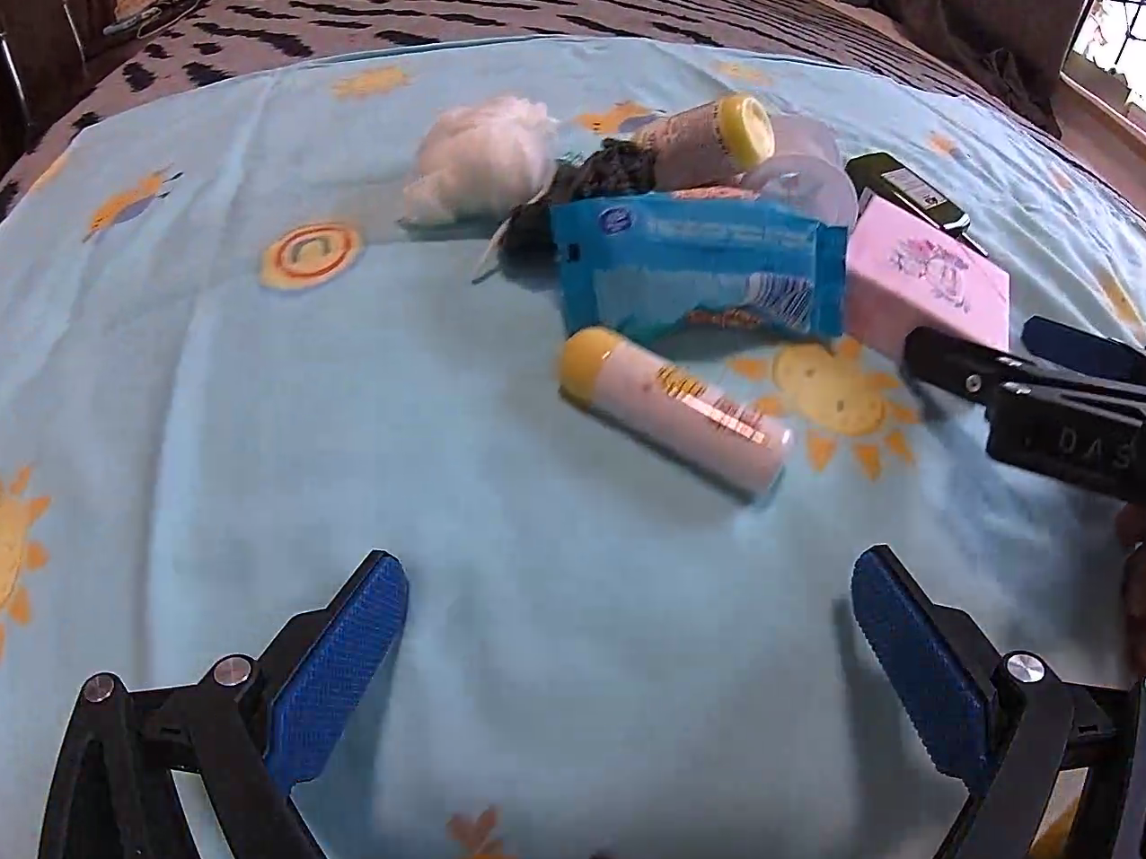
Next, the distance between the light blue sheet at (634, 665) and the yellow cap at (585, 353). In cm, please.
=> 8.0 cm.
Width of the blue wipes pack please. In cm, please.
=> 4.2 cm.
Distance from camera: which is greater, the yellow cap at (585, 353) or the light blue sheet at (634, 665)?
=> The yellow cap.
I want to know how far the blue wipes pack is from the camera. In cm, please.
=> 15.6 cm.
